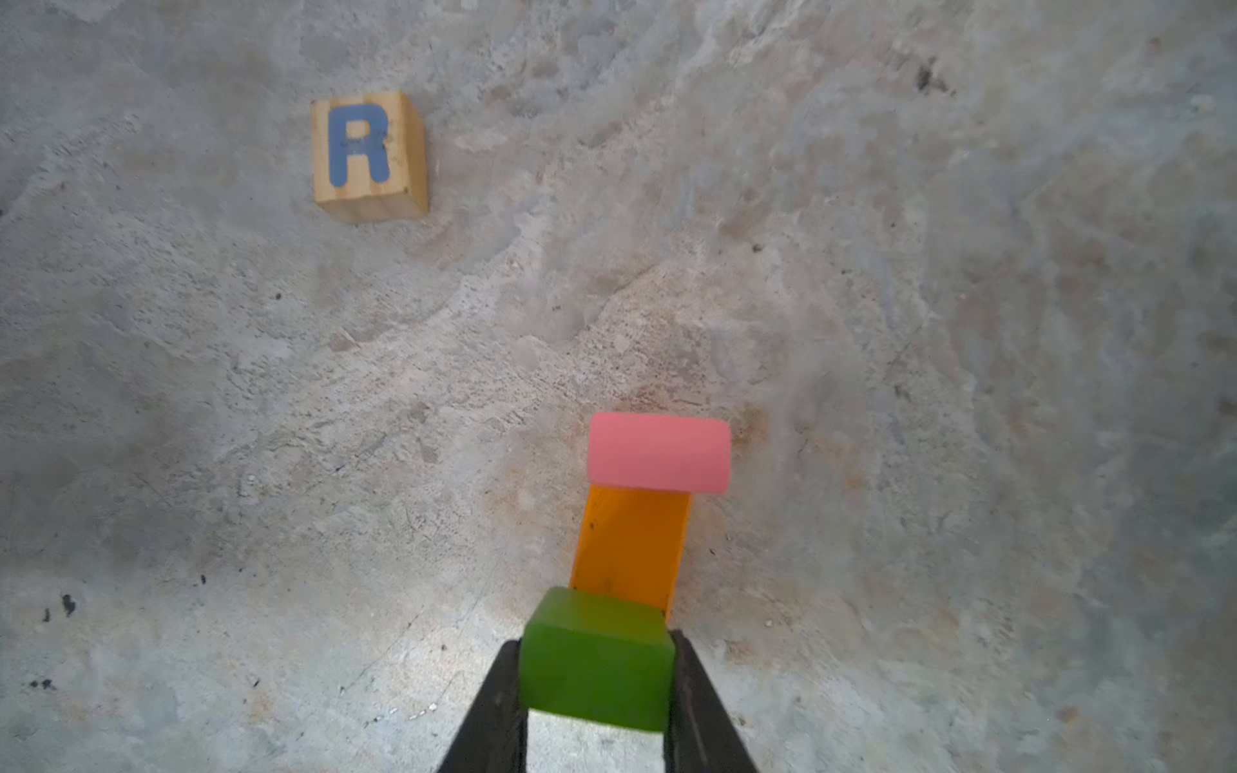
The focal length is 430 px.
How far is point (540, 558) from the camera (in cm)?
13.6
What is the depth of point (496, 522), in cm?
13.8
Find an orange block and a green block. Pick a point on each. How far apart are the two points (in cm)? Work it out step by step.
Orange block: at (633, 529), depth: about 12.0 cm
Green block: at (594, 648), depth: about 8.1 cm
Gap in the image plane: about 1.5 cm
Depth gap = 12.0 - 8.1 = 3.9 cm
Total distance = sqrt(gap in the image plane^2 + depth gap^2) = sqrt(1.5^2 + 3.9^2) = 4.2 cm
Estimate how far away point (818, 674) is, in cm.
12.9
